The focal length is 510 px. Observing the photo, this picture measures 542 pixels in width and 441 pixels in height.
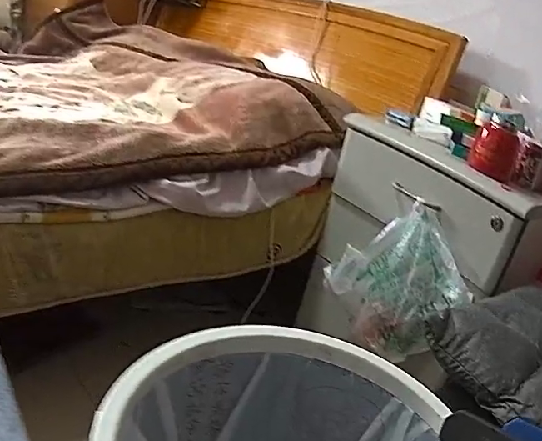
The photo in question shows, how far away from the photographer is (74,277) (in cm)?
77.1

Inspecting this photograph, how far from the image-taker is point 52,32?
189.2cm

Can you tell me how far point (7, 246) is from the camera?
2.243 feet

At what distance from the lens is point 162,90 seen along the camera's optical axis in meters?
1.27

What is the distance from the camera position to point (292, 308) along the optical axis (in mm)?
1174

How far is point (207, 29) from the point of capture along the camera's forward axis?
1.94 metres

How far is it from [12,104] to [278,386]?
1.04 meters

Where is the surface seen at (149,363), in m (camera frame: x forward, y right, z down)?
(0.285, -0.071, 0.083)

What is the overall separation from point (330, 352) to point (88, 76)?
4.706 ft

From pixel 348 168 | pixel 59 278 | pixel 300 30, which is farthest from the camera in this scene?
pixel 300 30

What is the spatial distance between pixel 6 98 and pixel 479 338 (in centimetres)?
116.8

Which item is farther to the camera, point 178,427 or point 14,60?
point 14,60

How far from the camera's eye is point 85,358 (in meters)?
0.97

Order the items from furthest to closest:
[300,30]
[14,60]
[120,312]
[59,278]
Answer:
[14,60] > [300,30] > [120,312] > [59,278]

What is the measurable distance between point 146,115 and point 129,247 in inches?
18.75

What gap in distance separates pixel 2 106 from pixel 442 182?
3.049 ft

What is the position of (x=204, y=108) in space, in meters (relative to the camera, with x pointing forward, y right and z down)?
(1.139, -0.139, -0.254)

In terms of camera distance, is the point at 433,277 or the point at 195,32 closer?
the point at 433,277

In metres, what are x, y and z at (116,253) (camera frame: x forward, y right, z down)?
(0.805, -0.249, 0.051)

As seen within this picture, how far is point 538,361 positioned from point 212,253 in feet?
1.92

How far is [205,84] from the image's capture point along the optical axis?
4.020ft

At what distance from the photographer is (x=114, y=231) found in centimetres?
79.1

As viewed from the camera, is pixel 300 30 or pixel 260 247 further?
pixel 300 30
